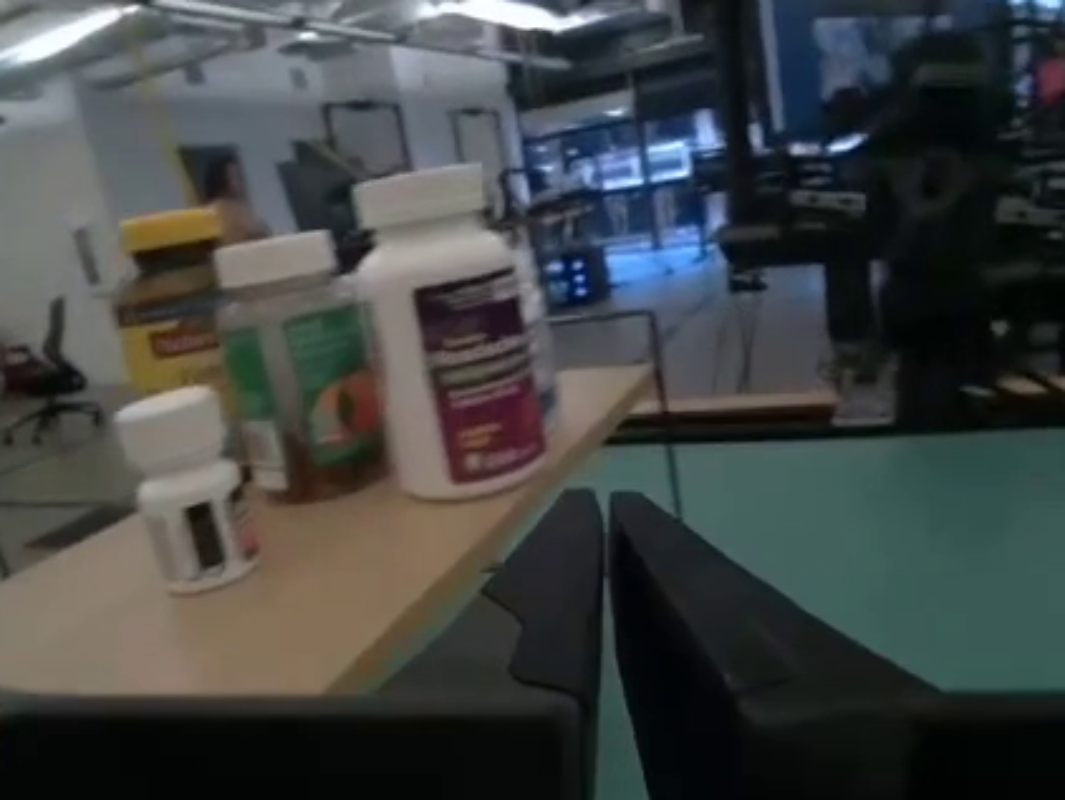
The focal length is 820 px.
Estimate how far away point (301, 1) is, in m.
4.759
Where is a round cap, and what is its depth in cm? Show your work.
Pixel: (261, 263)
Edge pixels: (215, 269), (332, 250)
Span in pixels = √((332 − 215)² + (269 − 250)²) = 119 px
Real span ≈ 5.1 cm
Depth = focal length × real span / span in pixels = 820 × 5.1 / 119 = 35.1 cm
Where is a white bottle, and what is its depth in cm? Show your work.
Pixel: (435, 278)
Edge pixels: (415, 171), (480, 495)
Span in pixels = √((480 − 415)² + (495 − 171)²) = 330 px
Real span ≈ 12.7 cm
Depth = focal length × real span / span in pixels = 820 × 12.7 / 330 = 31.6 cm
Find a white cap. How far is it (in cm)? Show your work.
Pixel: (417, 195)
Edge pixels: (357, 207), (484, 185)
Span in pixels = √((484 − 357)² + (207 − 185)²) = 129 px
Real span ≈ 5.0 cm
Depth = focal length × real span / span in pixels = 820 × 5.0 / 129 = 31.8 cm
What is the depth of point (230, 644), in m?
0.248
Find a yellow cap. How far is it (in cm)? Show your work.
Pixel: (172, 228)
Edge pixels: (122, 237), (219, 221)
Span in pixels = √((219 − 122)² + (237 − 221)²) = 98 px
Real span ≈ 4.5 cm
Depth = focal length × real span / span in pixels = 820 × 4.5 / 98 = 37.7 cm
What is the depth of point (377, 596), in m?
0.264
